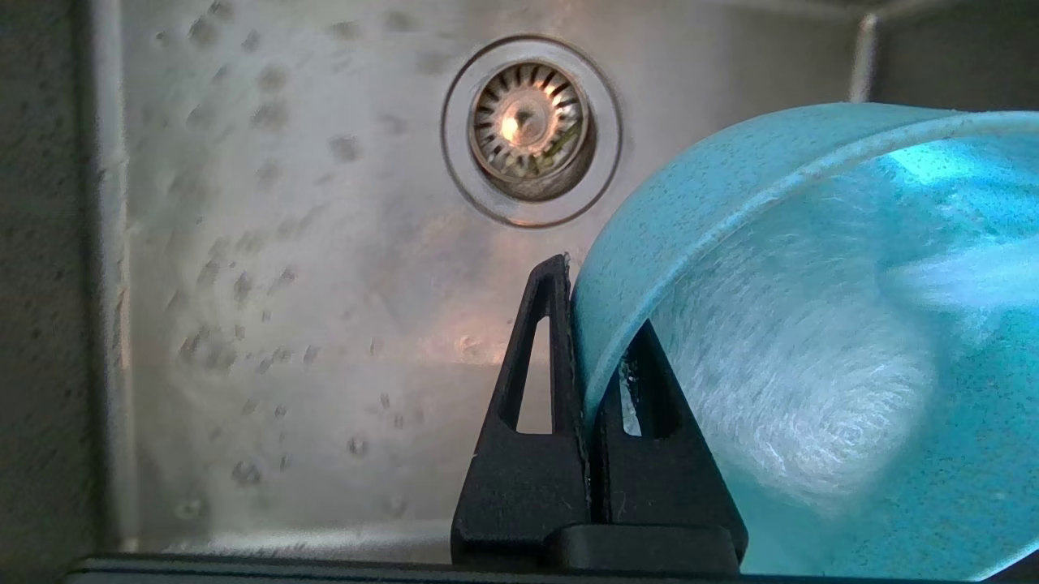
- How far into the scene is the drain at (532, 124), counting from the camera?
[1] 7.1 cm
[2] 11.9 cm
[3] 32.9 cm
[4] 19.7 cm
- 3
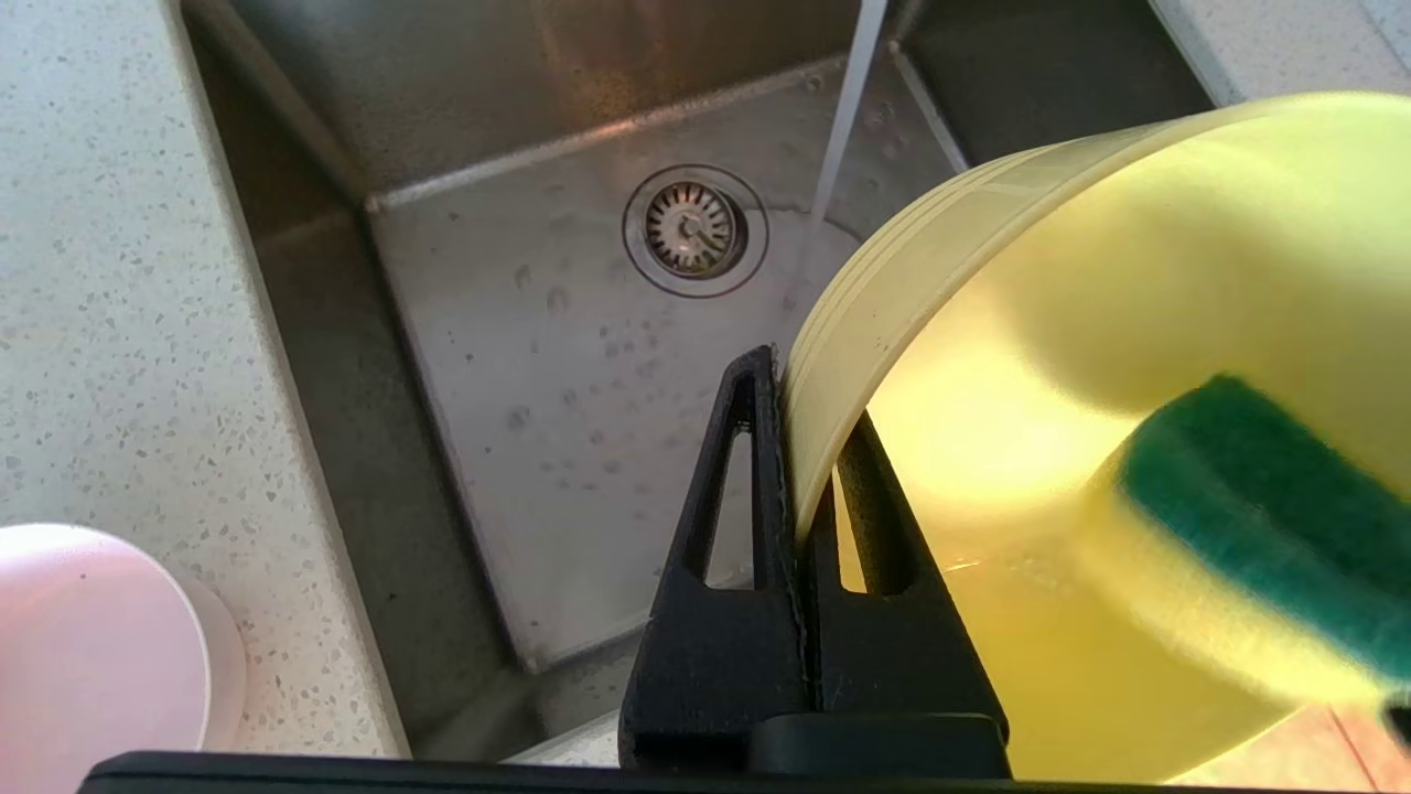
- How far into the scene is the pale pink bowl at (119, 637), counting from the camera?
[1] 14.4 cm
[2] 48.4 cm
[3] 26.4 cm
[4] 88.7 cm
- 3
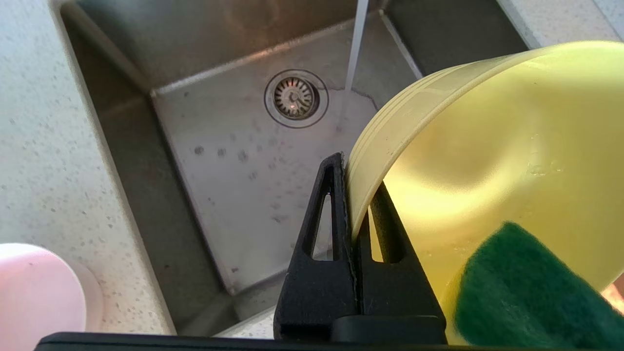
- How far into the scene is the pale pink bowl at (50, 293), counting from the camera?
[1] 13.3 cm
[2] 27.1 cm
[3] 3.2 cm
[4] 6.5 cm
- 2
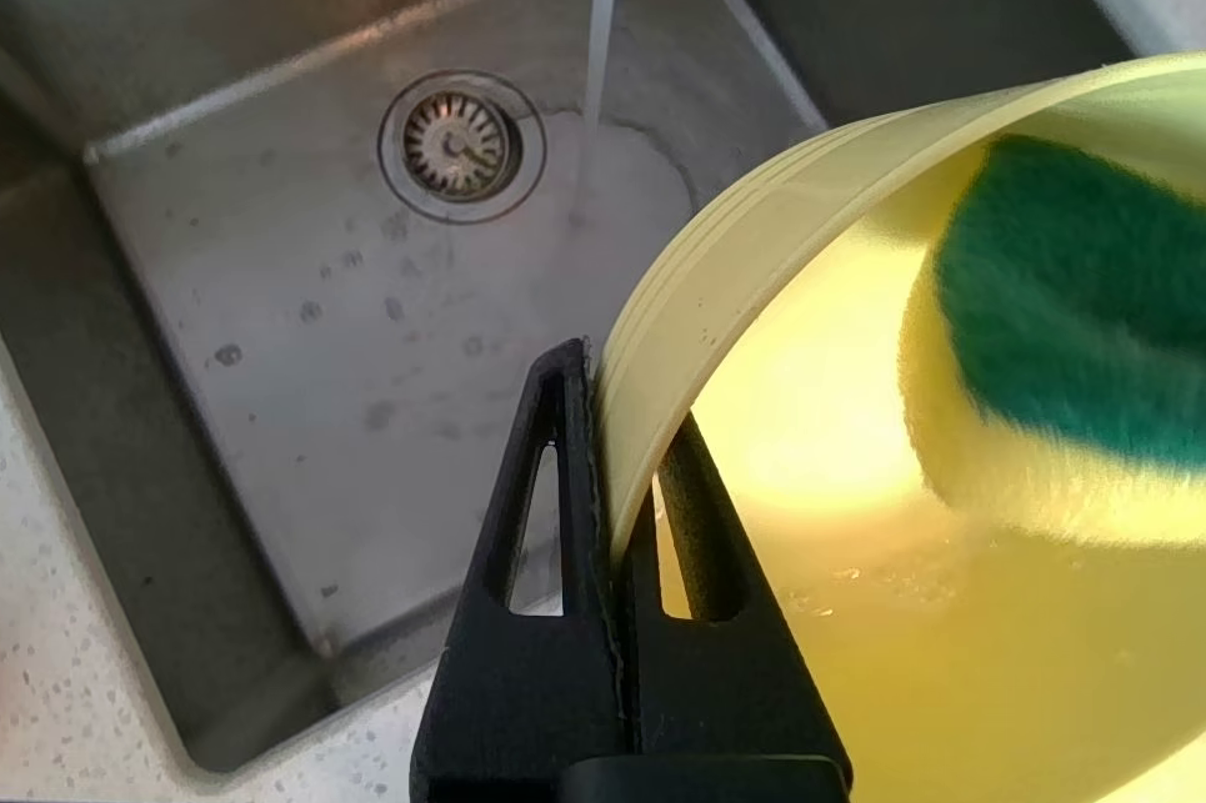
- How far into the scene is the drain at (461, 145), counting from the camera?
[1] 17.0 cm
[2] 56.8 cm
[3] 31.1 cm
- 2
